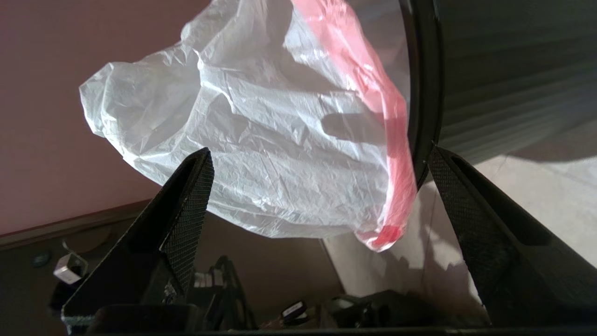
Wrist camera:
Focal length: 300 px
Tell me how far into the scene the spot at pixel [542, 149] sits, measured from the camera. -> The spot at pixel [542, 149] sits about 0.368 m away.
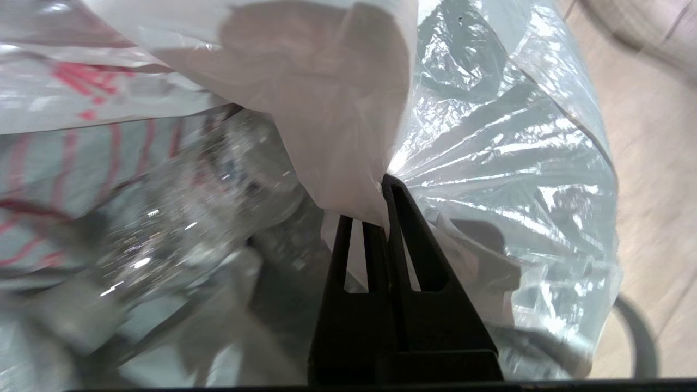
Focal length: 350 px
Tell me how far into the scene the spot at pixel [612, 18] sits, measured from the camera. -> The spot at pixel [612, 18] sits about 0.369 m away.
